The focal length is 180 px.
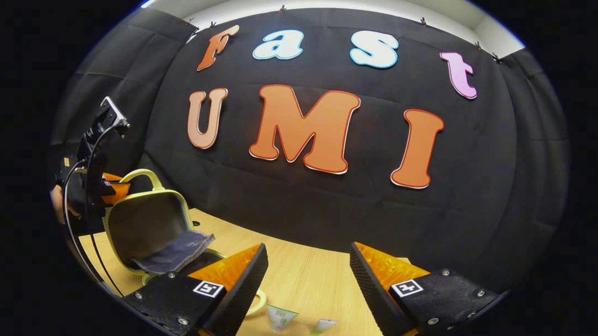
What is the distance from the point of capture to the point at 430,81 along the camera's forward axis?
41.9 centimetres

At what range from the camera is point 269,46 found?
1.834ft

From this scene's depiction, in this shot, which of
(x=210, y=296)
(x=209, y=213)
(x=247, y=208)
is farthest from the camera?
(x=209, y=213)

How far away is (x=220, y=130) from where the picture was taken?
667 millimetres

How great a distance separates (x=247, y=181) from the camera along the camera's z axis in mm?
668

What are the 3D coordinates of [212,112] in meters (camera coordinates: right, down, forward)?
(-0.355, -0.266, 0.662)

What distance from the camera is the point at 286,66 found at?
0.554m

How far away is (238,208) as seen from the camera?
2.389ft

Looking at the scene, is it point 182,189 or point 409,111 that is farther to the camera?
point 182,189

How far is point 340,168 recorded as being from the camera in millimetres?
552

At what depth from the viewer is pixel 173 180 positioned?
76.4cm

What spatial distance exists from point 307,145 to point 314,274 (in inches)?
19.19

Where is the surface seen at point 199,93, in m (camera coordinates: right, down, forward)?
(-0.443, -0.390, 0.666)

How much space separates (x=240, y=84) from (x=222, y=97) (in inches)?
3.73

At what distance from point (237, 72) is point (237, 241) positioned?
0.776 m

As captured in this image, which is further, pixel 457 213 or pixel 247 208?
pixel 247 208

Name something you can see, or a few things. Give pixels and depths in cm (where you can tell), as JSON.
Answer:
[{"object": "small pale yellow-green suitcase", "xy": [145, 223]}, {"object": "carry handle", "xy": [154, 179]}, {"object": "light wooden table", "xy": [311, 278], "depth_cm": 48.4}, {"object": "cable", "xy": [69, 225]}]

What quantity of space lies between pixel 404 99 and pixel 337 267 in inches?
27.21
